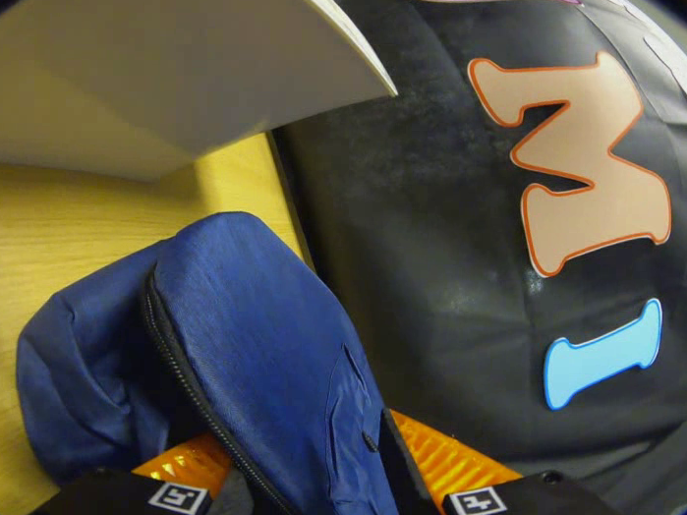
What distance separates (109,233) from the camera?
0.154 metres

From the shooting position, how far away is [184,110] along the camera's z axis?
12.8 cm

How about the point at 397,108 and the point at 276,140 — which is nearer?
the point at 397,108

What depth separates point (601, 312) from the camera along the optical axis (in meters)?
0.378

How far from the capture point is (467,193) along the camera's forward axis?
412mm

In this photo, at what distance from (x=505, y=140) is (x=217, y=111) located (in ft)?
1.280

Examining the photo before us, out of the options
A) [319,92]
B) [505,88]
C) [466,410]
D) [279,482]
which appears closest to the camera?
[279,482]

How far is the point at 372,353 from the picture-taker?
481 millimetres

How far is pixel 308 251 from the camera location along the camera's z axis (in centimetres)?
49.4

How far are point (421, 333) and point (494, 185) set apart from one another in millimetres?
272

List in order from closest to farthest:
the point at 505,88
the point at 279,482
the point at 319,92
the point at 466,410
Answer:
the point at 279,482, the point at 319,92, the point at 505,88, the point at 466,410

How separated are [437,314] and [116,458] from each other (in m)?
0.438

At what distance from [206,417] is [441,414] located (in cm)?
50.4

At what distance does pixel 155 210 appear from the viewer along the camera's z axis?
0.201 metres

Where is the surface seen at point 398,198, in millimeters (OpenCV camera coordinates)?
(79, -98, 441)

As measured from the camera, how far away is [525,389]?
421 millimetres

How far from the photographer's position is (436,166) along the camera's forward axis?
0.419 m

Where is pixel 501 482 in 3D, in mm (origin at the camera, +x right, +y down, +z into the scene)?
(47, 72, 60)

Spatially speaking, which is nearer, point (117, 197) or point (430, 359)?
point (117, 197)

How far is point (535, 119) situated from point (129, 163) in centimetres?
47.2

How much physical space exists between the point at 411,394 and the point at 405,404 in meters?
0.027

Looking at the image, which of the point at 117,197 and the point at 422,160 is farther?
the point at 422,160

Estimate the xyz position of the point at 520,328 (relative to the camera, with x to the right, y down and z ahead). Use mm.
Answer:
(273, 118, 416)
